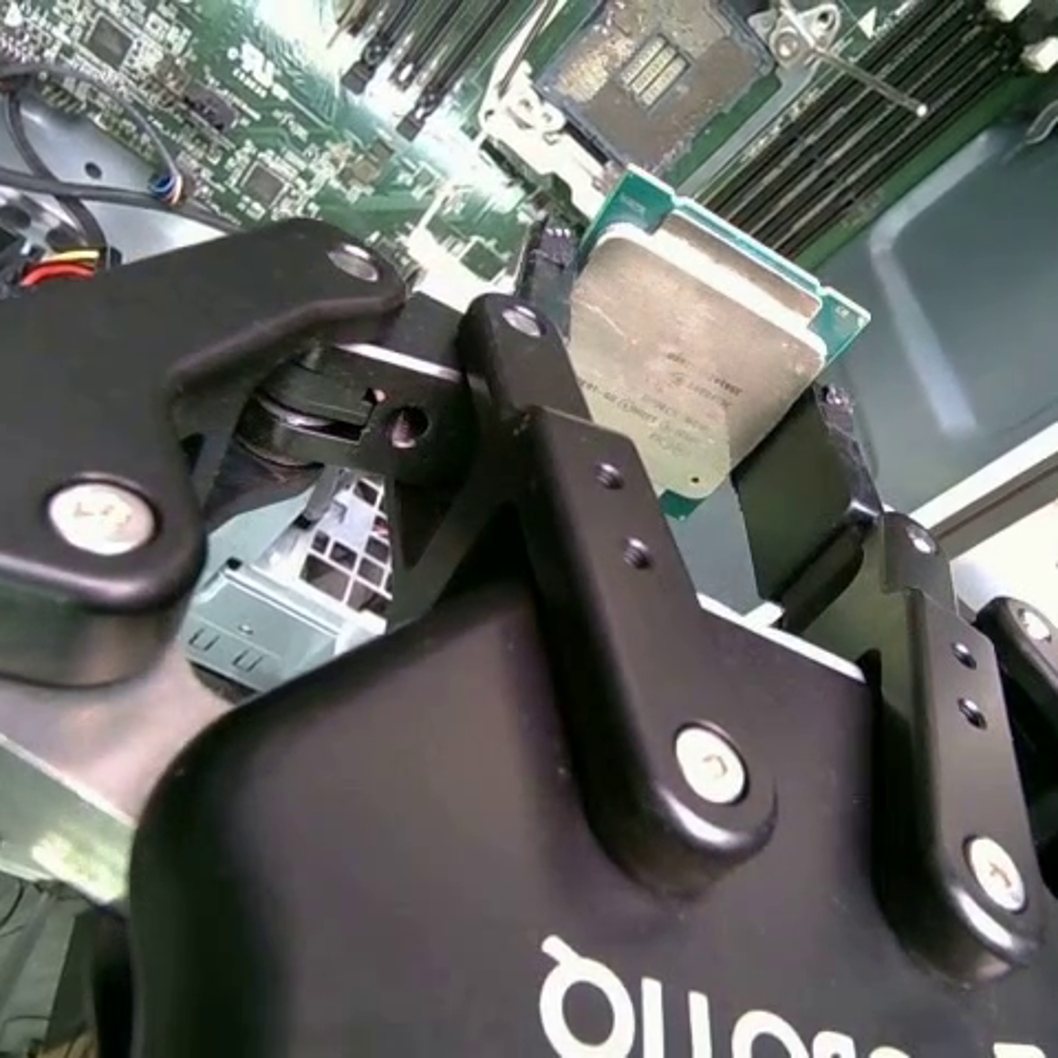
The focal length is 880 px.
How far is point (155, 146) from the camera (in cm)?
28.2
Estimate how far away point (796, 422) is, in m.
0.15
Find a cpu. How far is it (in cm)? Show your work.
Location: (695, 347)
Edge pixels: (581, 243), (777, 420)
Span in the image = √((777 - 581)² + (420 - 243)²) = 264 px
True span ≈ 4.6 cm
Distance = focal length · true span / span in the image = 880 · 4.6 / 264 = 15.3 cm
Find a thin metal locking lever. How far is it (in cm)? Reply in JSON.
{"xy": [878, 80], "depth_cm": 27.5}
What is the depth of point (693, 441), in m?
0.16
